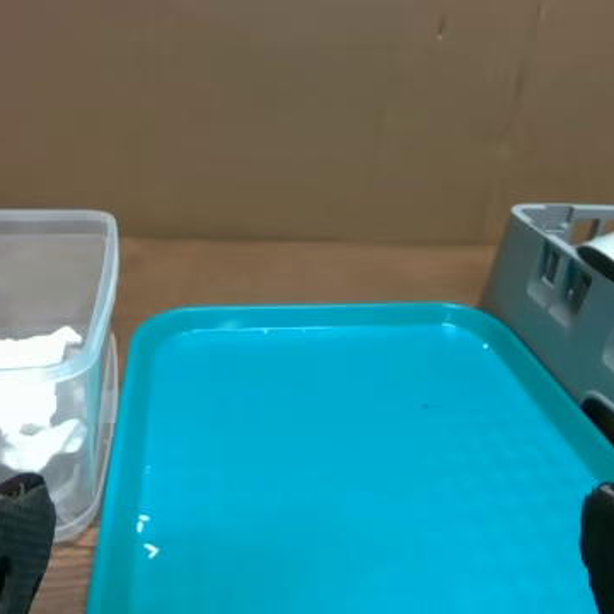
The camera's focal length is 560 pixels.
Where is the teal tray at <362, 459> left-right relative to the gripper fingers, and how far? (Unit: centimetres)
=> right by 2.4 centimetres
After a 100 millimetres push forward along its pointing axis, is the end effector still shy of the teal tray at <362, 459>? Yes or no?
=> yes
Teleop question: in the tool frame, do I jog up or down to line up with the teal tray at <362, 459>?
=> down
